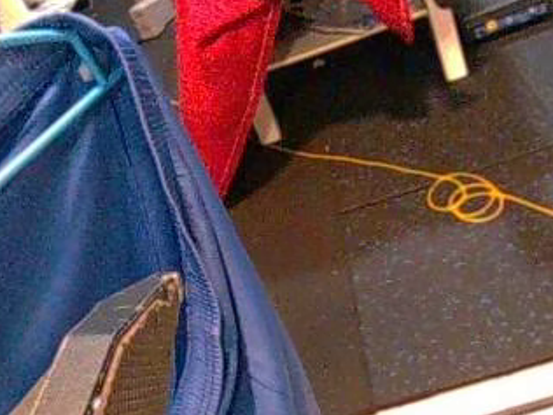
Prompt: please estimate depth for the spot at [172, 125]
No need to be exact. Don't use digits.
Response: Thirty-nine centimetres.

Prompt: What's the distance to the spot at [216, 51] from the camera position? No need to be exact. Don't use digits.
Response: One hundred twenty-nine centimetres.

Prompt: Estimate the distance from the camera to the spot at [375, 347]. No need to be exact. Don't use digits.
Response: One hundred nine centimetres.

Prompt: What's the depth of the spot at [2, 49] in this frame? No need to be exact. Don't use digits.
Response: Thirty-five centimetres.

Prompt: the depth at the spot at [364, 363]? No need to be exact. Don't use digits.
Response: One hundred eight centimetres.

